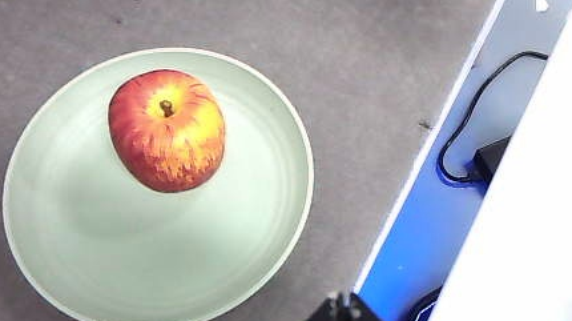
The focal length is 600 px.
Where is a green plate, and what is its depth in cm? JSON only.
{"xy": [128, 257], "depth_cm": 39.8}
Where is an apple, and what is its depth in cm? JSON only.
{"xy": [166, 123], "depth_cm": 32.0}
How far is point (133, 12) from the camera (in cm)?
46.9
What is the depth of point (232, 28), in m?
0.464
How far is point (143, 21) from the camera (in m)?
0.466
